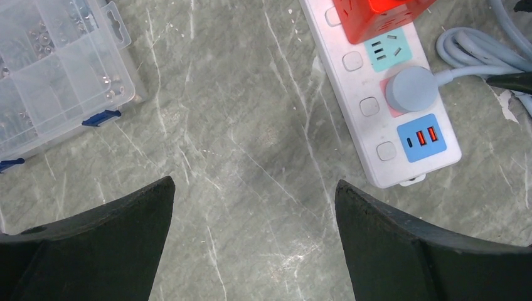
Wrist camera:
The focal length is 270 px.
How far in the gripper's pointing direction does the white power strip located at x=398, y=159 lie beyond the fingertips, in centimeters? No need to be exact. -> Roughly 6 cm.
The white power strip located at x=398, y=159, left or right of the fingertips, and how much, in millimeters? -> 121 mm right.
